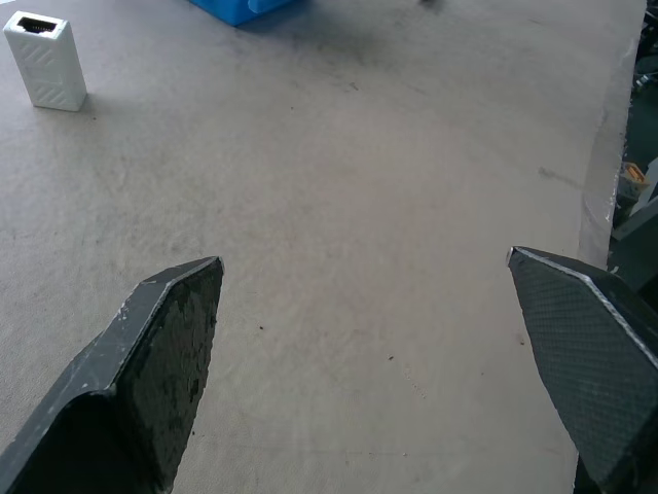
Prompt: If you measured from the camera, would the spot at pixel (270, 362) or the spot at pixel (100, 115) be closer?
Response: spot at pixel (270, 362)

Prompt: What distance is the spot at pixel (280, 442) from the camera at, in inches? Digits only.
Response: 5.0

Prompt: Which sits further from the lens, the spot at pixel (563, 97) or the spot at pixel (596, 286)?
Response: spot at pixel (563, 97)

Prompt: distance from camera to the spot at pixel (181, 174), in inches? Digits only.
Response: 7.1

